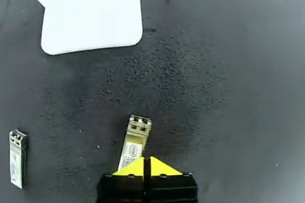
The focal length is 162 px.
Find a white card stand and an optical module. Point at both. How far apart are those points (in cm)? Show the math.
White card stand: pixel (92, 25), depth ≈ 10.8 cm
Optical module: pixel (136, 136), depth ≈ 10.8 cm
Offset across the image ≈ 8.7 cm
Depth offset = 10.8 − 10.8 = 0.0 cm
Total distance = √(offset across the image² + depth offset²) = √(8.7² + 0.0²) = 8.7 cm
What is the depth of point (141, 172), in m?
0.094
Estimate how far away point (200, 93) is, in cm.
12.0
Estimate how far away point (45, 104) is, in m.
0.108
